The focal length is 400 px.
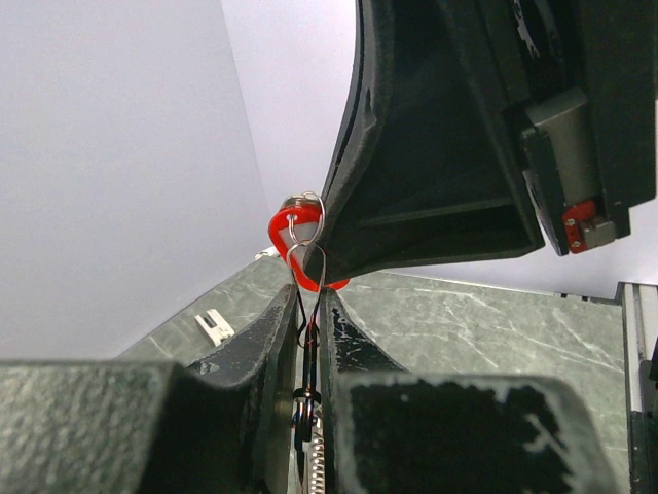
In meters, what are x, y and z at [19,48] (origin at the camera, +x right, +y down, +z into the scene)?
(-0.411, -0.267, 0.531)

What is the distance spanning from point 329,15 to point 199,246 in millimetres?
498

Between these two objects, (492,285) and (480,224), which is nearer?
(480,224)

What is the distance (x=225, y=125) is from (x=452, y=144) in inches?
31.75

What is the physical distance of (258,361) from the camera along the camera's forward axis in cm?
8.1

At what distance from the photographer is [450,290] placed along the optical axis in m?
0.703

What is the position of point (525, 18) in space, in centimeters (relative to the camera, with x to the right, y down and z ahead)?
(4.5, -5.2, 9.0)

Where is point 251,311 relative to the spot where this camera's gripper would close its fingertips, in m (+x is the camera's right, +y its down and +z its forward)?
(-0.143, 0.095, 0.599)

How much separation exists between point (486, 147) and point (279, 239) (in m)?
0.076

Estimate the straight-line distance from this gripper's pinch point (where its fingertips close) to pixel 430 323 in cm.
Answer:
51.8

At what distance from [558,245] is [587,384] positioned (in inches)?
18.73

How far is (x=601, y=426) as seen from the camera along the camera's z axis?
1.401ft

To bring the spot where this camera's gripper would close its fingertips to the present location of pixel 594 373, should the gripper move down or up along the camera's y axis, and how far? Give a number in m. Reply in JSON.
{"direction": "down", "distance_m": 0.133}

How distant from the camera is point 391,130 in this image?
10.1 centimetres

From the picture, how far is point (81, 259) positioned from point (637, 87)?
2.377 ft

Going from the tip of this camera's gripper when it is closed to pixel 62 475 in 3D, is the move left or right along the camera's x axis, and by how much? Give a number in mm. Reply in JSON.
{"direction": "left", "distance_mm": 21}

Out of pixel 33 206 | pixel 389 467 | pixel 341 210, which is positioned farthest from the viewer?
pixel 33 206

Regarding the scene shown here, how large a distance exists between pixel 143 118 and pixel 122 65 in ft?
0.283

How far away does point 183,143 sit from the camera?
2.501 feet

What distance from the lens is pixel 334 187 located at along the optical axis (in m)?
0.120

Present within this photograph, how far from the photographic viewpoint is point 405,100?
0.093m

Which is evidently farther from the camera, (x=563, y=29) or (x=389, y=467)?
(x=563, y=29)

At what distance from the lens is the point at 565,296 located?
0.667m

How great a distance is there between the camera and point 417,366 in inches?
21.67

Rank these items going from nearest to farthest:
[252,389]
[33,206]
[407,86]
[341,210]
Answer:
1. [252,389]
2. [407,86]
3. [341,210]
4. [33,206]

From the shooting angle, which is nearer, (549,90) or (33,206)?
(549,90)

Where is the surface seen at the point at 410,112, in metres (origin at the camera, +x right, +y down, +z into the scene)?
(0.020, -0.033, 0.097)
